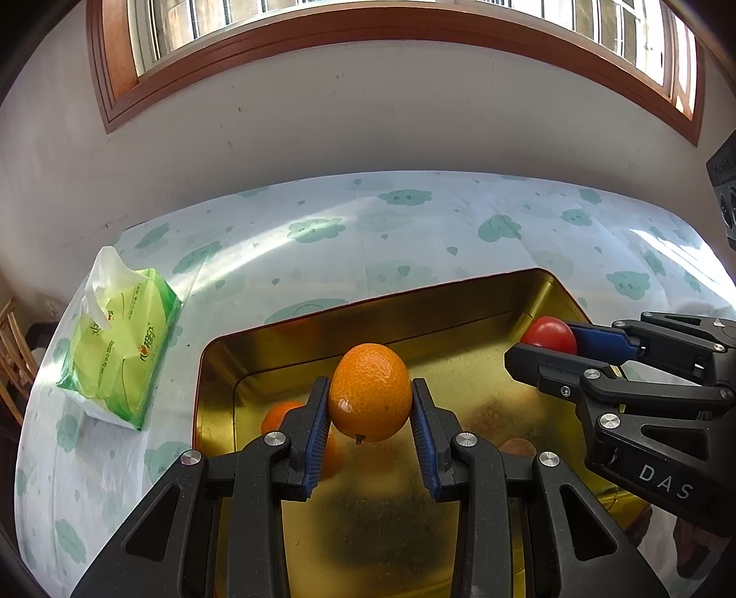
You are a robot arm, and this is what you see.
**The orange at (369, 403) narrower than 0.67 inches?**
No.

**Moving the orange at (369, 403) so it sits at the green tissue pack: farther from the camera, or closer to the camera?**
Farther.

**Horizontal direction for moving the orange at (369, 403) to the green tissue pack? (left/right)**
Left.

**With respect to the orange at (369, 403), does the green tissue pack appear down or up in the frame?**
Up.

